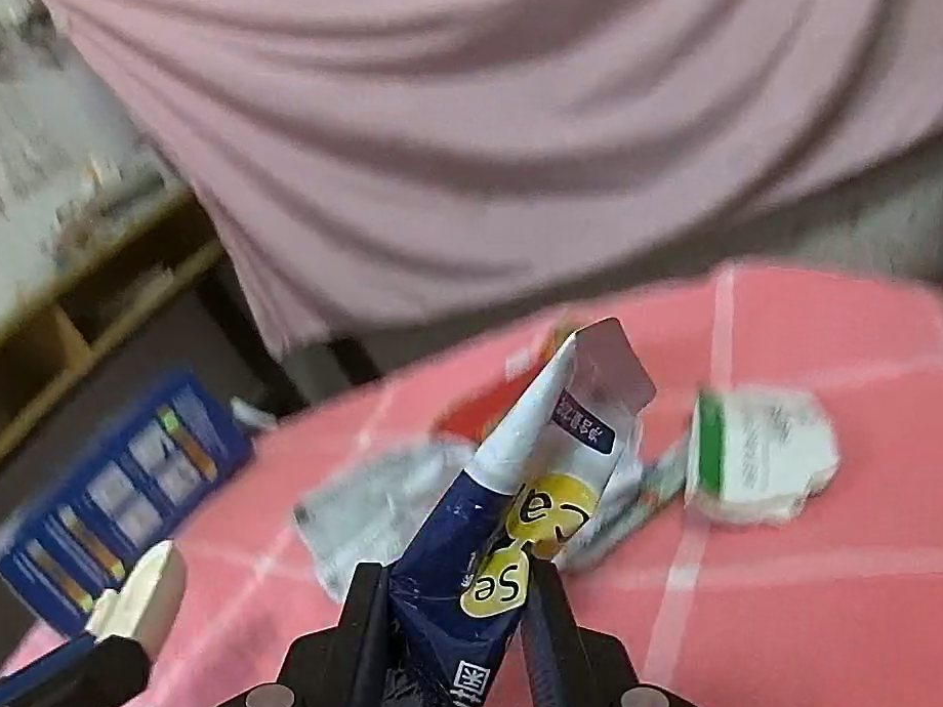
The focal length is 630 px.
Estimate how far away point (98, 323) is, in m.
1.02
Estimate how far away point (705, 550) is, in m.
0.18
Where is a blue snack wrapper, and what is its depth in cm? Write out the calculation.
Pixel: (535, 481)
Edge pixels: (388, 593), (503, 658)
Apparent size = sqrt((503 - 388)^2 + (658 - 593)^2) = 132 px
Actual size: about 2.3 cm
Distance from the camera = focal length * actual size / apparent size = 630 * 2.3 / 132 = 11.0 cm
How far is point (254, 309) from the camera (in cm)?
121.9
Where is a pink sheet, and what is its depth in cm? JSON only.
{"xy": [546, 5], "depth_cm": 79.0}
